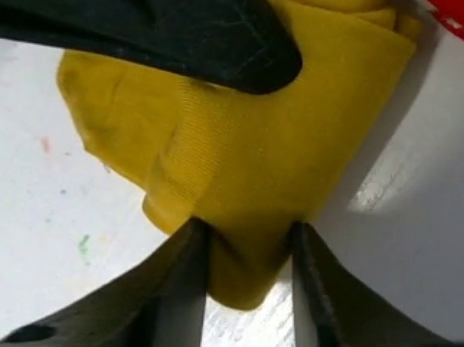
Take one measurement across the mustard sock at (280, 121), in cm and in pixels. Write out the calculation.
True size ≈ 8.3 cm
Endpoints: (142, 189), (412, 57)
Size in the image = sqrt((412 - 142)^2 + (189 - 57)^2) = 301 px
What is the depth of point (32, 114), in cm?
20.7
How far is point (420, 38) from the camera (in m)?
0.151
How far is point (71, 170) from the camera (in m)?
0.200
